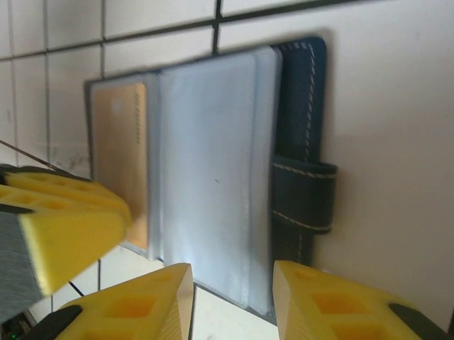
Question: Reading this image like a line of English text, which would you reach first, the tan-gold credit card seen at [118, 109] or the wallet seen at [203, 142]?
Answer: The tan-gold credit card

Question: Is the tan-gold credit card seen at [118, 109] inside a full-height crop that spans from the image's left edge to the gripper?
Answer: Yes

